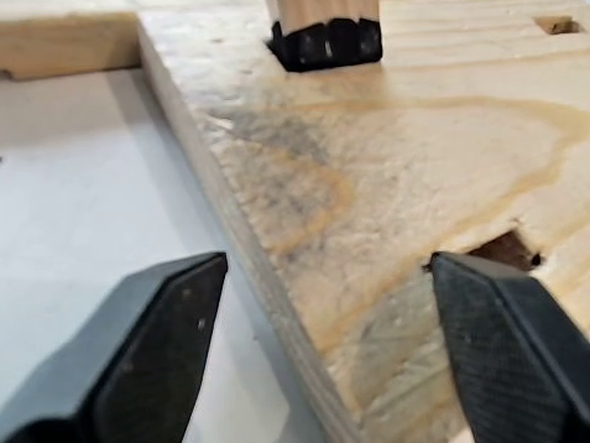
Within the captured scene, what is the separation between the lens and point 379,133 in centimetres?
12.2

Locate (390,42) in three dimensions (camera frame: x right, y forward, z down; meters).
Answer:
(0.038, 0.152, -0.070)

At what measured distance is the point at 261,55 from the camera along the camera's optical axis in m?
0.136

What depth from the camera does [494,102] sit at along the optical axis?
0.140 meters

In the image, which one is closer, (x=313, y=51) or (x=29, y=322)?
(x=29, y=322)

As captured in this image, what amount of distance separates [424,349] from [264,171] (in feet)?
0.207

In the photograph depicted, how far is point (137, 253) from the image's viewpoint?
0.113 m

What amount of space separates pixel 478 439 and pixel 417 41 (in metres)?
0.146

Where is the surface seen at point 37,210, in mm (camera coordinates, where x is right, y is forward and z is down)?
(-75, 116, -3)

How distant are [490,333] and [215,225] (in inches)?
3.39

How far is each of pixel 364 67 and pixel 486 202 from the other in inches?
2.60

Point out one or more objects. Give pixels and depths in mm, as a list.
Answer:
- white table (27, 220): 114 mm
- slotted seat board (448, 159): 120 mm

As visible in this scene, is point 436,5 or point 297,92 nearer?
point 297,92

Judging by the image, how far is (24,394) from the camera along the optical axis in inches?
2.13

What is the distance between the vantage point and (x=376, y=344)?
86mm

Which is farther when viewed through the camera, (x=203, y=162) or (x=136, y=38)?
(x=136, y=38)

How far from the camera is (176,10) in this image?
0.481 ft

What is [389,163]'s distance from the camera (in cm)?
11.5
